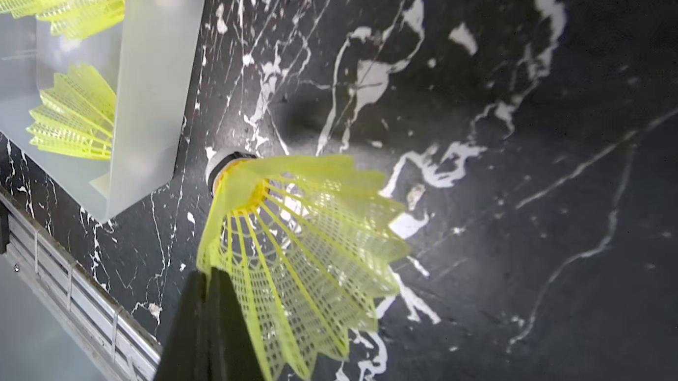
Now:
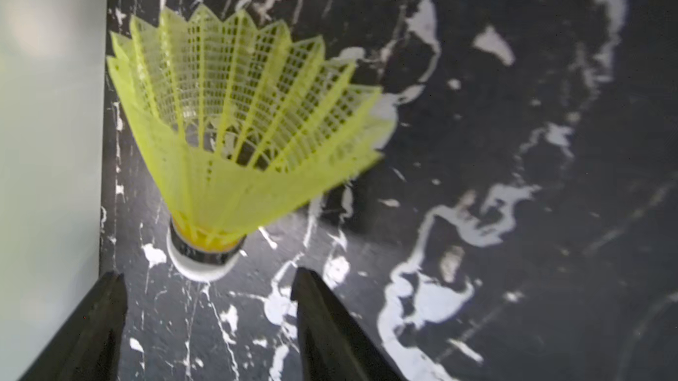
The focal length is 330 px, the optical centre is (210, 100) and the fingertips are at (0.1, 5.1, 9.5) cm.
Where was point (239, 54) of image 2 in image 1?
[287, 23]
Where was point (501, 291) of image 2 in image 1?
[449, 225]
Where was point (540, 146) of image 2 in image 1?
[490, 118]
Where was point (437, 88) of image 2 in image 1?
[419, 64]
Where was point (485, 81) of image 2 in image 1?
[454, 64]
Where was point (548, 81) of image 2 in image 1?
[501, 69]
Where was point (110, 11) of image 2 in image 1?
out of view
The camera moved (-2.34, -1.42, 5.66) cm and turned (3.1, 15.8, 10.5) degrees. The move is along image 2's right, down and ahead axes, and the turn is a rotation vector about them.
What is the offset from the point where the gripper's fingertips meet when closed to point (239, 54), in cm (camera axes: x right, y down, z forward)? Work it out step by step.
Same point in image 1: (287, 23)
Lens distortion: small
With the camera's turn undone = (287, 23) rotated by (-3.1, -15.8, -10.5) degrees = (182, 39)
Disparity in x = 182 − 239 = -57 px
Pixels from centre = 182 − 210 = -28 px
Depth = (focal length × move right − pixels from centre × move ahead) / disparity = (330 × (-2.34) − (-28) × 5.66) / (-57) = (-772.2 − (-158.48)) / (-57) = -613.72 / (-57) = 10.8 cm
Right of the camera = (x − centre x) × depth / focal length = (239 − 210) × 10.8 / 330 = 0.9 cm
Down from the camera = (y − centre y) × depth / focal length = (54 − 100) × 10.8 / 330 = -1.5 cm
From the fingertips = (right, down, depth) − fingertips = (0.9, -1.5, 10.8) − (0.1, 5.1, 9.5) = (0.8, -6.6, 1.3) cm
Between the fingers? no
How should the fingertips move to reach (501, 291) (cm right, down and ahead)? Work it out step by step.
Same point in image 1: (449, 225)
Lens distortion: small
With the camera's turn undone = (449, 225) rotated by (-3.1, -15.8, -10.5) degrees = (351, 193)
Disparity in x = 351 − 501 = -150 px
Pixels from centre = 351 − 210 = 141 px
Depth = (focal length × move right − pixels from centre × move ahead) / disparity = (330 × (-2.34) − 141 × 5.66) / (-150) = (-772.2 − 798.06) / (-150) = -1570.26 / (-150) = 10.5 cm
Right of the camera ≈ 9.3 cm
Down from the camera ≈ 5.7 cm
From the fingertips = (right, down, depth) − fingertips = (9.3, 5.7, 10.5) − (0.1, 5.1, 9.5) = (9.2, 0.6, 1.0) cm
Between the fingers? no
